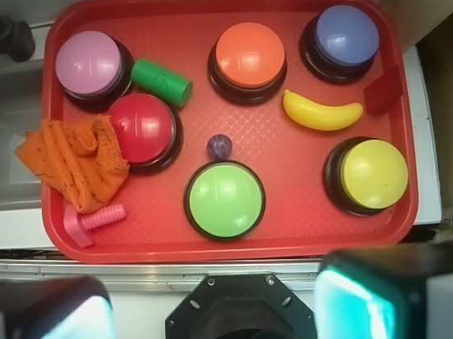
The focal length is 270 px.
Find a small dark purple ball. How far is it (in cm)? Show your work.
Pixel: (220, 146)
Edge pixels: (219, 134), (219, 160)
Size in pixels = 160 − 134 = 26 px
Physical size ≈ 2.7 cm
Distance from the camera = focal length × physical size ÷ size in pixels = 270 × 2.7 ÷ 26 = 28.0 cm
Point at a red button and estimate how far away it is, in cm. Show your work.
Pixel: (142, 129)
Edge pixels: (133, 94), (156, 159)
Size in pixels = √((156 − 133)² + (159 − 94)²) = 69 px
Physical size ≈ 6.9 cm
Distance from the camera = focal length × physical size ÷ size in pixels = 270 × 6.9 ÷ 69 = 27.0 cm
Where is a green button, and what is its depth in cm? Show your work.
Pixel: (224, 199)
Edge pixels: (185, 200), (265, 200)
Size in pixels = 265 − 185 = 80 px
Physical size ≈ 8.1 cm
Distance from the camera = focal length × physical size ÷ size in pixels = 270 × 8.1 ÷ 80 = 27.3 cm
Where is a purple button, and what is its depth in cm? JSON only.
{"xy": [345, 36], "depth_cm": 27.4}
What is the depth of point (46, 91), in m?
0.289
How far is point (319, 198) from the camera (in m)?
0.297
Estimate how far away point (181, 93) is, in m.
0.273
